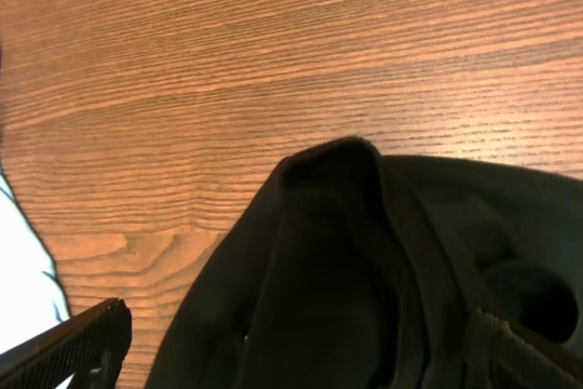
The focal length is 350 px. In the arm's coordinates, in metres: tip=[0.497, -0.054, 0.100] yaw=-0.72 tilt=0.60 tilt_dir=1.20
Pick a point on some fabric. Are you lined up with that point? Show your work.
Fabric: pixel (10, 303)
Going straight down, the gripper lands at: (340, 274)
Offset right in the picture ≈ -0.229 m
Offset up in the picture ≈ -0.028 m
Picture right, in the arm's axes = (cos(yaw), sin(yaw)) = (cos(-0.72), sin(-0.72)) = (0.752, -0.659)
Picture up, in the arm's axes = (-sin(yaw), cos(yaw)) = (0.659, 0.752)
Move = offset right × picture right + offset up × picture up = -0.229 × (0.752, -0.659) + (-0.028) × (0.659, 0.752) = (-0.191, 0.130) m
Target = tip + move = (0.497, -0.054) + (-0.191, 0.130) = (0.306, 0.076) m
Distance to move = √((-0.191)² + 0.130²) = 0.231 m
Lined up (within 0.02 m)? 0.231 ≥ 0.02, so no
